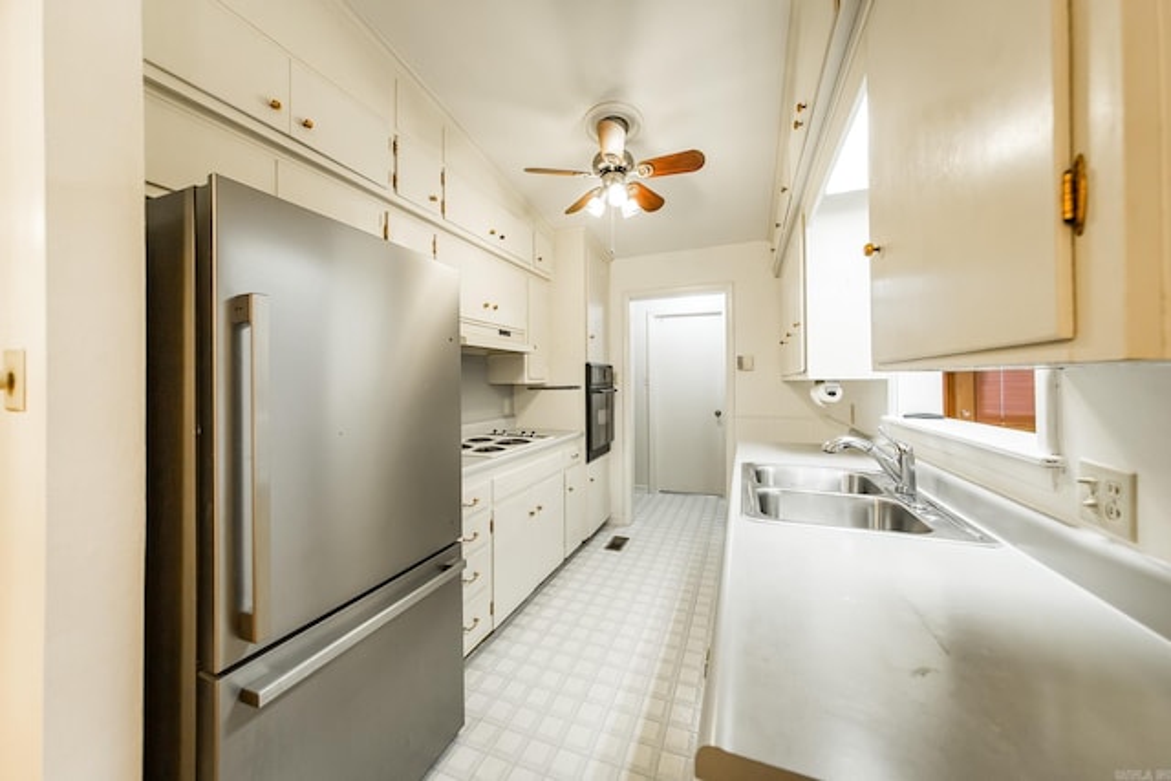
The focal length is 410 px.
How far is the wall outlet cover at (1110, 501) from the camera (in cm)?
68.9
